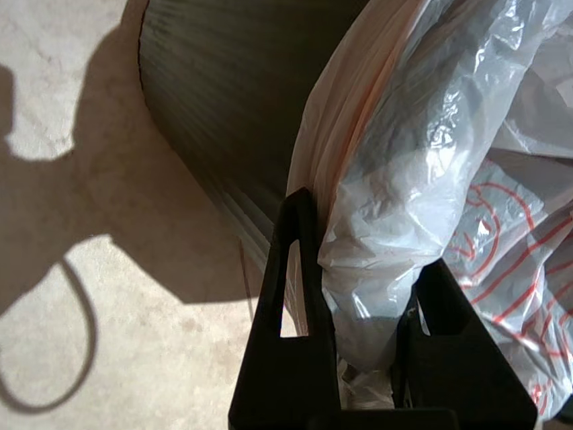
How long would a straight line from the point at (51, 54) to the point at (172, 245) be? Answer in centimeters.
16.9 centimeters
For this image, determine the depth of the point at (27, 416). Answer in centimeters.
34.7 centimeters
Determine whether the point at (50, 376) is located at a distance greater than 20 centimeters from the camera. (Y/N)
Y
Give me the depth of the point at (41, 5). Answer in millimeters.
318 millimeters
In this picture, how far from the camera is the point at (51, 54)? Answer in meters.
0.325 meters
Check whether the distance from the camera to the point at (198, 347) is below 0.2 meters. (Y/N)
N
